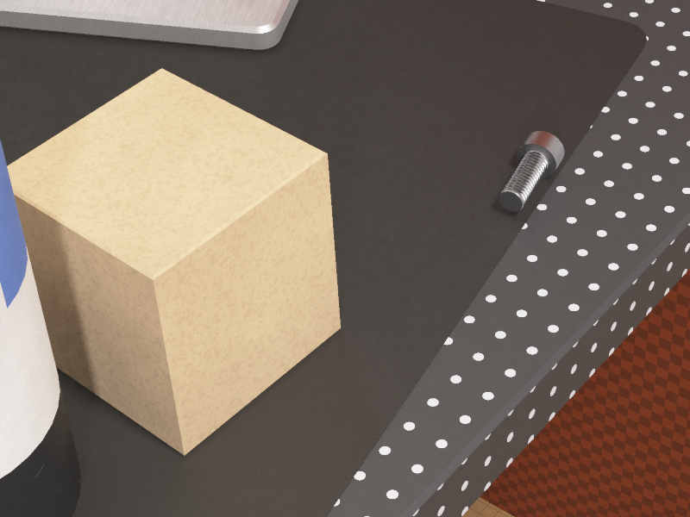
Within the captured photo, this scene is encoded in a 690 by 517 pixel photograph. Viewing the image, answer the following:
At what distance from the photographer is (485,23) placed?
2.240 feet

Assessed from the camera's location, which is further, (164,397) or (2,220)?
(164,397)

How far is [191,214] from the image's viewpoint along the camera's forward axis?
47.9 cm

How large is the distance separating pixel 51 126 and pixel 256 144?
168 millimetres

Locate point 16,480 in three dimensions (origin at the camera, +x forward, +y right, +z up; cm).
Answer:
(46.0, -9.3, -6.3)

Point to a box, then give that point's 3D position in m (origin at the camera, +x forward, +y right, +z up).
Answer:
[178, 254], at (0.466, -0.048, 0.001)

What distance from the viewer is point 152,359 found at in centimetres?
48.8

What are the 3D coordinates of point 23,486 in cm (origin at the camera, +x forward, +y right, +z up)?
(46.4, -9.2, -6.5)

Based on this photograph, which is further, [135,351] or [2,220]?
[135,351]

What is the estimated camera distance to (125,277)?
0.471m

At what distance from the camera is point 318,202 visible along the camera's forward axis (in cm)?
50.7

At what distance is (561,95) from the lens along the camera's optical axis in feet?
2.108

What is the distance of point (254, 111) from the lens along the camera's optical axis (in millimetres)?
645

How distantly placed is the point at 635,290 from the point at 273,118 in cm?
16.3

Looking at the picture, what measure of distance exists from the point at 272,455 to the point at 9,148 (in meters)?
0.197

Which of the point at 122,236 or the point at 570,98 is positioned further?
the point at 570,98

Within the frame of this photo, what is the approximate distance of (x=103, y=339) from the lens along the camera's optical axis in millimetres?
504

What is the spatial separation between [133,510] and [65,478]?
2.4 centimetres
